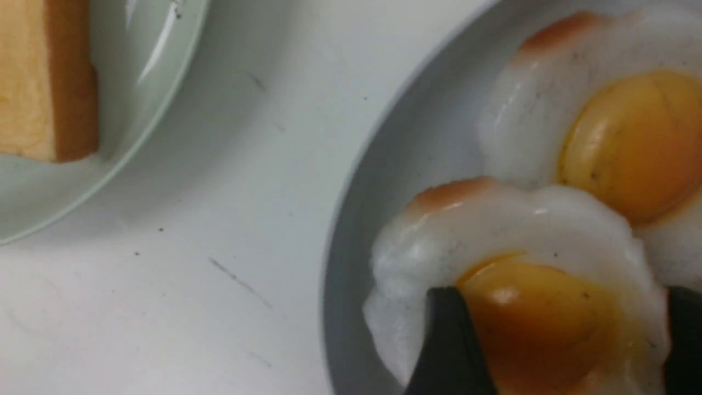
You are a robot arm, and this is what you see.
Tell me which of the point at <316, 330> and the point at <199, 37> is more distant from the lens. Reply in plain English. -> Of the point at <316, 330> and the point at <199, 37>, the one sitting further away is the point at <316, 330>.
Would you say the point at <75, 240> or the point at <628, 165> is farther from the camera? Reply in plain English. -> Of the point at <75, 240> and the point at <628, 165>, the more distant from the viewpoint is the point at <75, 240>.
please estimate depth for the point at <106, 355>
Reply in plain English. -> The distance between the lens and the point at <106, 355> is 16.0 cm.
Now determine: the point at <639, 76> or the point at <269, 117>, which is farther from the camera? Reply in plain English. -> Comparing the point at <269, 117> and the point at <639, 76>, the more distant object is the point at <269, 117>.
dist the point at <316, 330> to the point at <639, 76>? Reply in plain English. -> A string stretched from the point at <316, 330> to the point at <639, 76> would measure 11.2 cm.
The point at <199, 37> from the point at <628, 165>, distance? Reply in plain English. -> A straight line from the point at <199, 37> to the point at <628, 165> would be 10.9 cm long.
